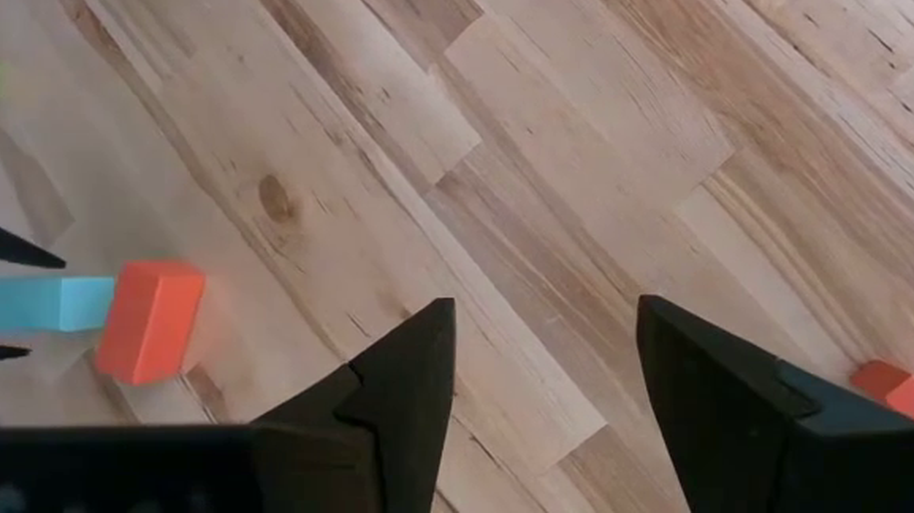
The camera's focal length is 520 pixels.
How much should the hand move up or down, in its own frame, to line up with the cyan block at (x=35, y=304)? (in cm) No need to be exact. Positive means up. -8
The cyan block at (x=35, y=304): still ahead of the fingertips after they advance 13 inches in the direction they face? No.
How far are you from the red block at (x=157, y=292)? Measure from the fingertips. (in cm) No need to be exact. 25
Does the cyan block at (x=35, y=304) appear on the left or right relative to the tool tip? left
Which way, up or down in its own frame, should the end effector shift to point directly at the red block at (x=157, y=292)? down
